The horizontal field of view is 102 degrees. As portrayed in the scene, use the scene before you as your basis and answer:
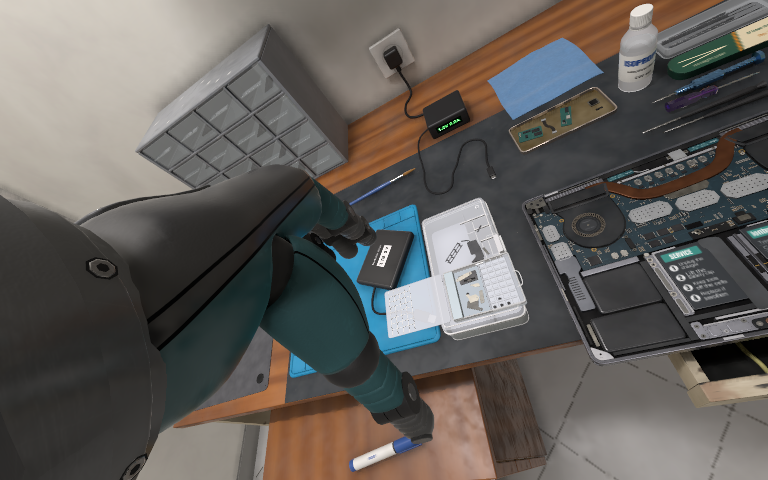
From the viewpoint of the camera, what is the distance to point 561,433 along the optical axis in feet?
3.024

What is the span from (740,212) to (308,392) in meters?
0.616

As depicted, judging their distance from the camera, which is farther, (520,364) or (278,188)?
(520,364)

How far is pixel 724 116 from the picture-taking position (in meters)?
0.410

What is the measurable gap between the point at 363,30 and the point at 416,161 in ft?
1.102

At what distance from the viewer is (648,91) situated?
1.580ft

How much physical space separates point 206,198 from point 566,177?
52.3 centimetres

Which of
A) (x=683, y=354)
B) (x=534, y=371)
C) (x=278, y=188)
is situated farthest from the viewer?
(x=534, y=371)

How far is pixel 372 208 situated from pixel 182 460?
1243mm

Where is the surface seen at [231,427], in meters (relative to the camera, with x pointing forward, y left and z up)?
(1.362, 0.664, -0.816)

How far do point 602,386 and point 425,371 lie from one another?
803 mm

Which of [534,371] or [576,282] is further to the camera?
[534,371]

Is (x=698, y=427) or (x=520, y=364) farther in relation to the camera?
(x=520, y=364)

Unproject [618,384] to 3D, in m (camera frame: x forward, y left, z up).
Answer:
(0.912, -0.684, -0.421)

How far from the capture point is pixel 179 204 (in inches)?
2.72

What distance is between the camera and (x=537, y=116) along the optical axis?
0.562 meters

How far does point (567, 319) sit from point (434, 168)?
0.368m

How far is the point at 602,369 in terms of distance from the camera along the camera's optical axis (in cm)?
94.7

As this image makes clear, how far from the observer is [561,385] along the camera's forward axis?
3.207ft

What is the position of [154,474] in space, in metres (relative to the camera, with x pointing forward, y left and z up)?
(1.073, 0.788, -0.805)

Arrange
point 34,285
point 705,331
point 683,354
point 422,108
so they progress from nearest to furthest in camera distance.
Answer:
point 34,285 → point 705,331 → point 683,354 → point 422,108

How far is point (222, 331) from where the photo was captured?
63mm

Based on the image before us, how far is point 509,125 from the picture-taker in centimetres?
58.9
